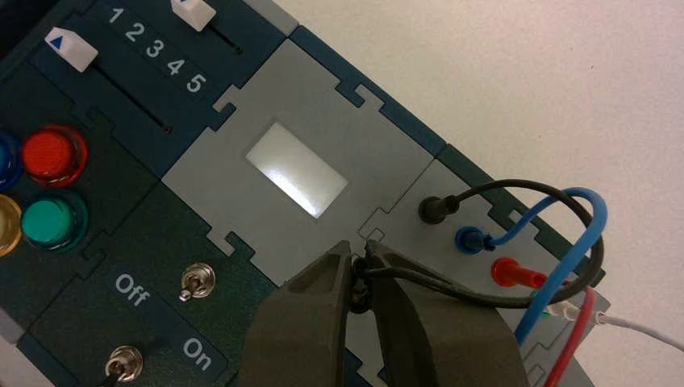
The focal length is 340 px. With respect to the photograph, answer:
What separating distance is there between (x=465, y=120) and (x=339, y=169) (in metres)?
0.14

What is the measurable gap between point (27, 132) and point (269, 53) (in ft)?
0.44

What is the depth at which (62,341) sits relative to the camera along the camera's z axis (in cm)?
16.9

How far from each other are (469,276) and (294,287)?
0.11m

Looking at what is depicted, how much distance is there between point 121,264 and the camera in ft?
0.56

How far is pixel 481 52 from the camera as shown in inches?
10.36

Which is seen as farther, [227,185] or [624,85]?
[624,85]

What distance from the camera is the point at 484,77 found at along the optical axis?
26.1 cm

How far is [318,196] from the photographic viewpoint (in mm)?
171

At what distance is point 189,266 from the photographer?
0.17 m

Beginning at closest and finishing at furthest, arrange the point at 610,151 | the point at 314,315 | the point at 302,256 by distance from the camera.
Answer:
1. the point at 314,315
2. the point at 302,256
3. the point at 610,151

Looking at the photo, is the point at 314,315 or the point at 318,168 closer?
the point at 314,315

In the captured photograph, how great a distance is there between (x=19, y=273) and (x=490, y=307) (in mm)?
218

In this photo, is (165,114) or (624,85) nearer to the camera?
(165,114)

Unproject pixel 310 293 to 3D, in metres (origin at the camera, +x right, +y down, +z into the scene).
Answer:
(-0.007, 0.026, 0.089)

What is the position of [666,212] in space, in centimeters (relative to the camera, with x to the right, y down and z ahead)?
(24.1, 1.3, 24.8)

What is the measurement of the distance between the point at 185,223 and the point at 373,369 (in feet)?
0.38

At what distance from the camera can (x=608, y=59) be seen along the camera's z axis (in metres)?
0.26

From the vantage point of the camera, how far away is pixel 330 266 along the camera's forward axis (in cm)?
10.9

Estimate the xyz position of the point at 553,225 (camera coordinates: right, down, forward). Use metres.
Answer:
(0.160, 0.022, 0.251)

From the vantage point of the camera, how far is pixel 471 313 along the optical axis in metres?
0.08

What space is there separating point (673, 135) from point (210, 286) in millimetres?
336

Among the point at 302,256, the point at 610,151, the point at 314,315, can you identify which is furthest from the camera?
the point at 610,151
